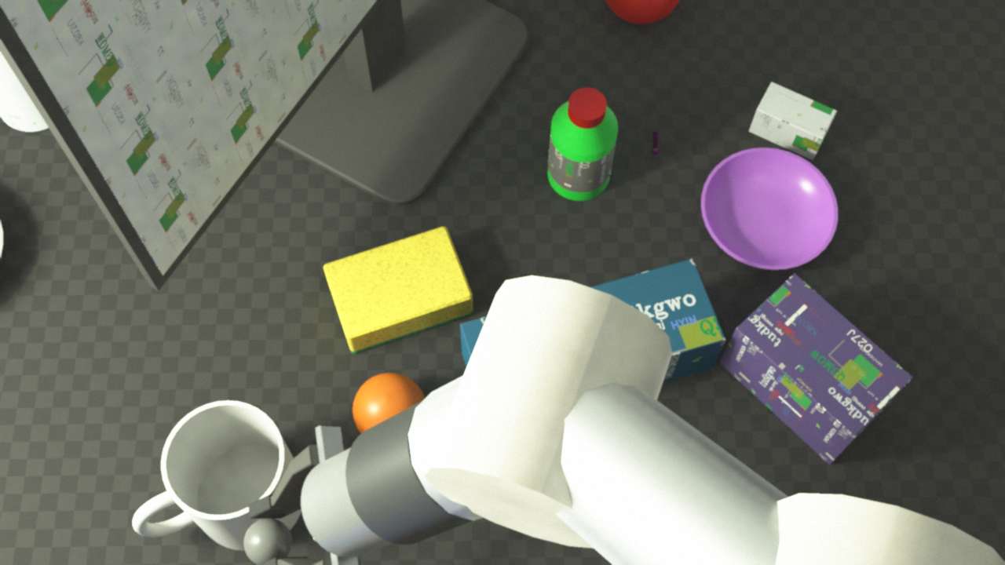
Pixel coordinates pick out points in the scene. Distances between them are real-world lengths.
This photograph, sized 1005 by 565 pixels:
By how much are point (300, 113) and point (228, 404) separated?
313mm

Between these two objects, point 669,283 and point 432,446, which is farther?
point 669,283

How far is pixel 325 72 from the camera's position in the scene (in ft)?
3.18

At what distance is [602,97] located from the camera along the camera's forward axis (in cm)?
98.1

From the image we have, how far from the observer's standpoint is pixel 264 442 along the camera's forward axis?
0.97 metres

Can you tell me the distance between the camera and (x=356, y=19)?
971 mm

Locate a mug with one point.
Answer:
(218, 472)

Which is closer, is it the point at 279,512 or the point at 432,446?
the point at 432,446

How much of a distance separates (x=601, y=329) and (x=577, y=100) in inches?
16.32

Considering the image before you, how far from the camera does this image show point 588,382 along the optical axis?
59.0cm

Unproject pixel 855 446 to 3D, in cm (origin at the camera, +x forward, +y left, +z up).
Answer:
(98.5, -27.9, -12.9)

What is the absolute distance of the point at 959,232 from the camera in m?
1.06

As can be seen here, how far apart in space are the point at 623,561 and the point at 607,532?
1.4cm

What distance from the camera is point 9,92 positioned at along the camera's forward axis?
103.4cm

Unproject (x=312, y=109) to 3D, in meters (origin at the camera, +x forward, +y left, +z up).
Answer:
(1.095, 0.167, 0.152)

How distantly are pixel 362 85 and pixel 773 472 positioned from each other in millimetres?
482

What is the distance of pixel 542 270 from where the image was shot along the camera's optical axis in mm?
1045

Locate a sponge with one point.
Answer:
(399, 289)

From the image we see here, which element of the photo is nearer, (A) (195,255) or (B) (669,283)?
(B) (669,283)
